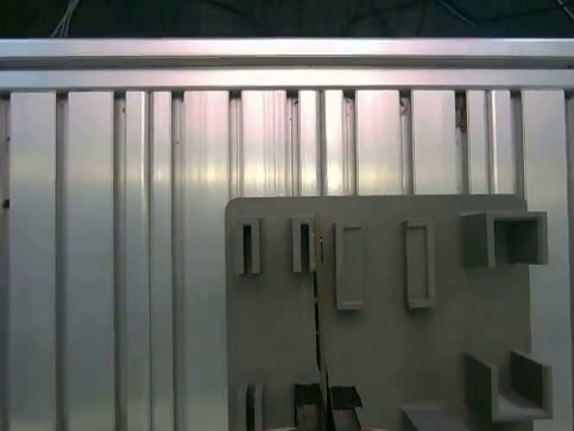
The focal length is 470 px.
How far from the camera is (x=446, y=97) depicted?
33.1 centimetres

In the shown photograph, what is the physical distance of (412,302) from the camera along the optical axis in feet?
1.00

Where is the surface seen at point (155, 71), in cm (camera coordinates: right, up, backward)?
(-9.2, 10.0, -33.0)

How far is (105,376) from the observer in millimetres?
317

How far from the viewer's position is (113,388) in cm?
31.7

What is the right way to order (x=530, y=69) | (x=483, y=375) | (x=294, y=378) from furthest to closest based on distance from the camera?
(x=530, y=69) > (x=294, y=378) > (x=483, y=375)

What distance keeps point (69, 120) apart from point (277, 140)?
0.14 m

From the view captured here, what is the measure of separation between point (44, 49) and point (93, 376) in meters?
0.23

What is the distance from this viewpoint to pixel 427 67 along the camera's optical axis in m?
0.34

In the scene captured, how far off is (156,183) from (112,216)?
3.8 centimetres

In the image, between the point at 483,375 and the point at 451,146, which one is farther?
the point at 451,146

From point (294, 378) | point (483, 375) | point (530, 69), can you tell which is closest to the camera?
point (483, 375)

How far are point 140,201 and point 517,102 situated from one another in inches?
10.85

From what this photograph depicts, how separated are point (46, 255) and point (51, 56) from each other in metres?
0.14

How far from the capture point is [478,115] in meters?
0.33

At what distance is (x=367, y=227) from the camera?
1.040 ft

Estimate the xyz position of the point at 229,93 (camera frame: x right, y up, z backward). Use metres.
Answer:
(-0.040, 0.086, -0.333)

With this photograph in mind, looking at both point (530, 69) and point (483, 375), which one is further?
point (530, 69)

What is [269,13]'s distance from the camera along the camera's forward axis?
3.840ft

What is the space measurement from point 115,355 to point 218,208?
4.81 inches

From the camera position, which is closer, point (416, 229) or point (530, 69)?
point (416, 229)

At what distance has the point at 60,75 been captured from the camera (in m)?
0.33

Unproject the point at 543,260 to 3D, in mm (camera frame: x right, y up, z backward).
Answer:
(156, -27, -282)
